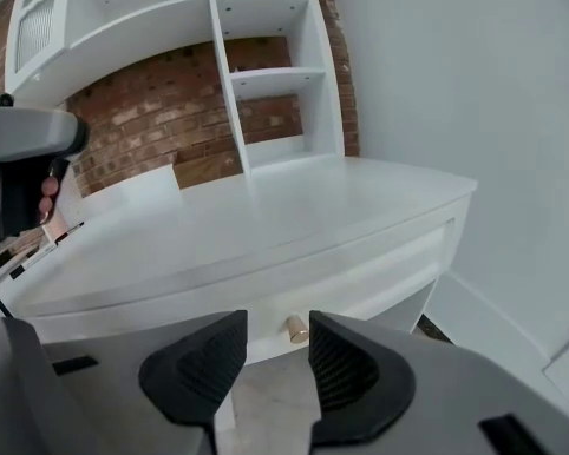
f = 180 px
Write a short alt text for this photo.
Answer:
Gripper facing a white drawer unit with shelves
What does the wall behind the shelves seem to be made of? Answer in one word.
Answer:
Brick
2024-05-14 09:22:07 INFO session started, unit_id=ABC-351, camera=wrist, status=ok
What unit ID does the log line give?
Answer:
ABC-351
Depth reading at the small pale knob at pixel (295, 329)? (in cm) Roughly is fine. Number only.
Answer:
15
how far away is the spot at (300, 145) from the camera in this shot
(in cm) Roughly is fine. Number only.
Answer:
68
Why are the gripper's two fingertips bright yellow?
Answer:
They aren't yellow; they're black.
